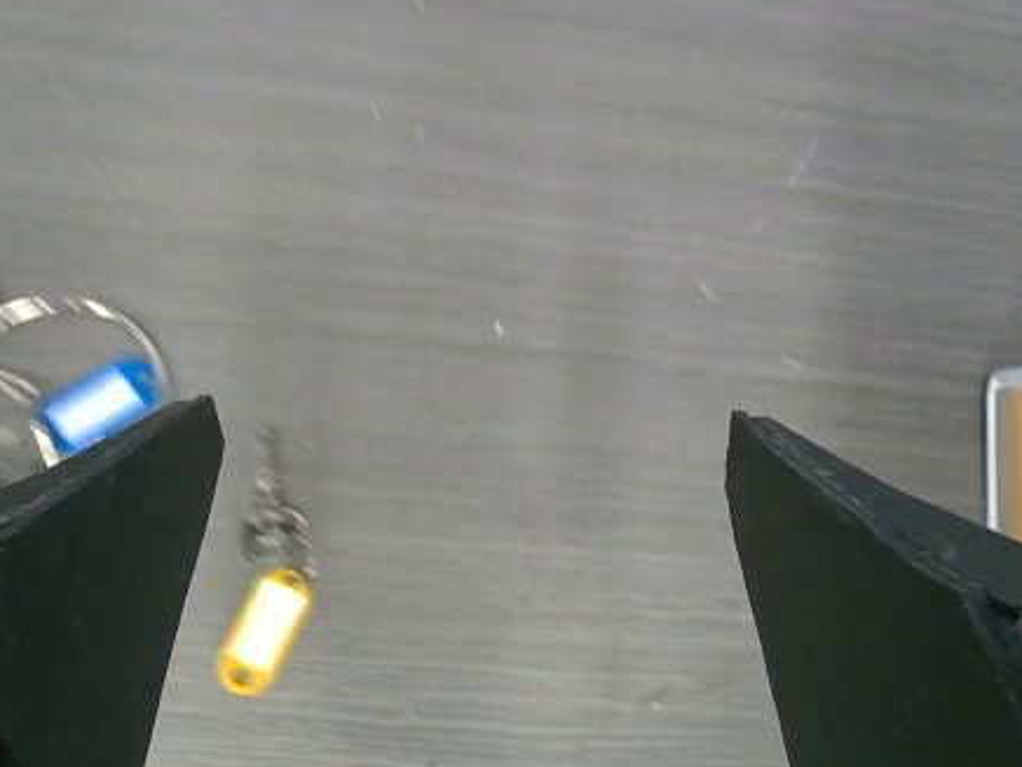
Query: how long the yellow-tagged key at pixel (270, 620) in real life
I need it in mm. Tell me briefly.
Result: I make the yellow-tagged key at pixel (270, 620) about 49 mm.
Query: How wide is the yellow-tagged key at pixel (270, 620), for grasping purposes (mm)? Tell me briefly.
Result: Best guess: 23 mm.
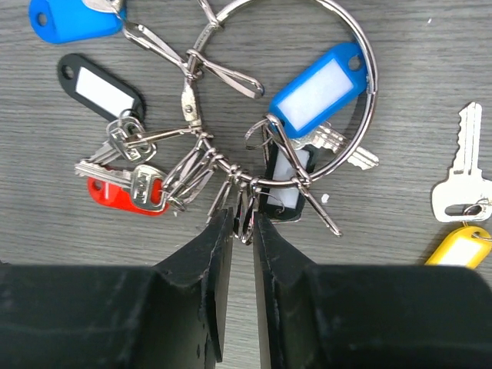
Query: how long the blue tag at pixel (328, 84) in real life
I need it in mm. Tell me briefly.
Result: I make the blue tag at pixel (328, 84) about 42 mm.
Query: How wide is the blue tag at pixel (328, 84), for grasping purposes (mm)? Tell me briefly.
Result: Best guess: 21 mm.
